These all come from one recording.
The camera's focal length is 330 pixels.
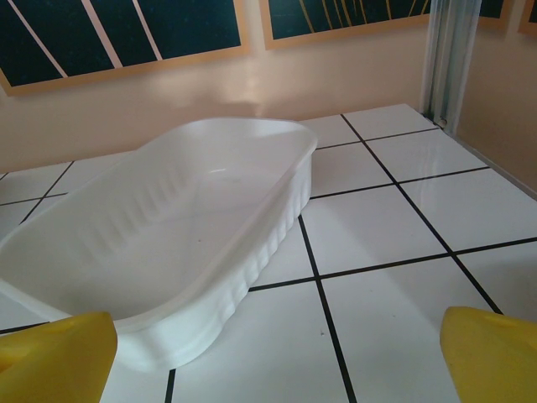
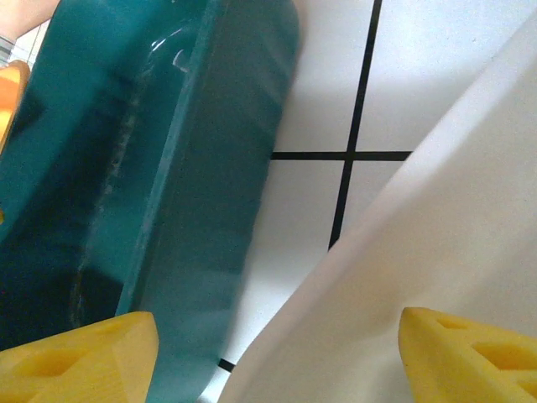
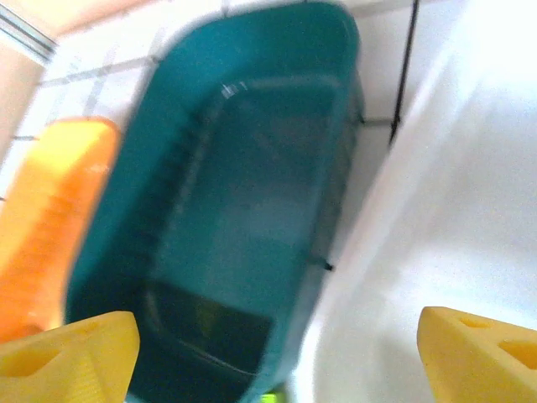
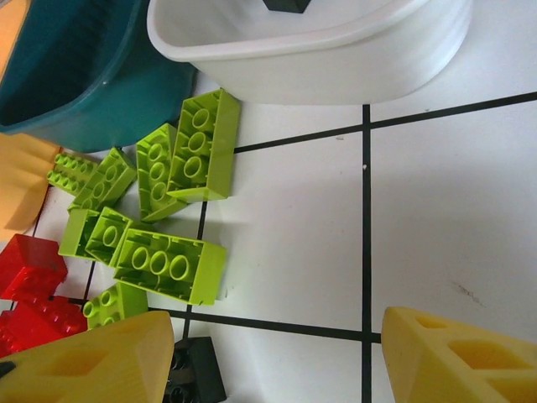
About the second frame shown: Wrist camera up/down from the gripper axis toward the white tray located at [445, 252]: up
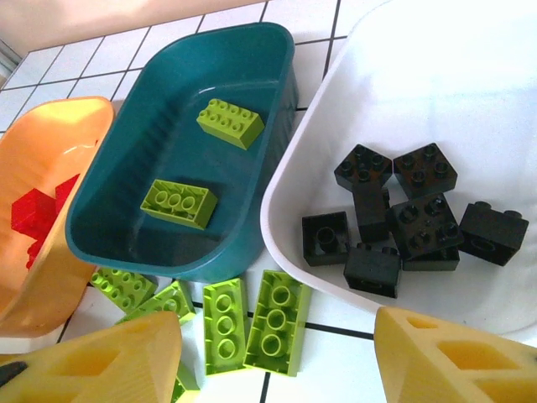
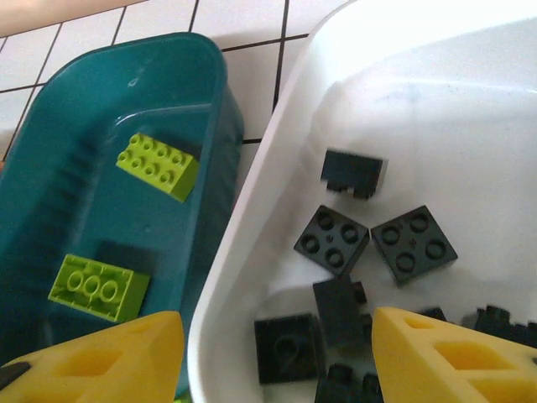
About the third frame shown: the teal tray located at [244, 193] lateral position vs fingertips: 2 cm to the left
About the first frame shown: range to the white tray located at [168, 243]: 30 cm
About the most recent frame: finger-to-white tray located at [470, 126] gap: 18 cm
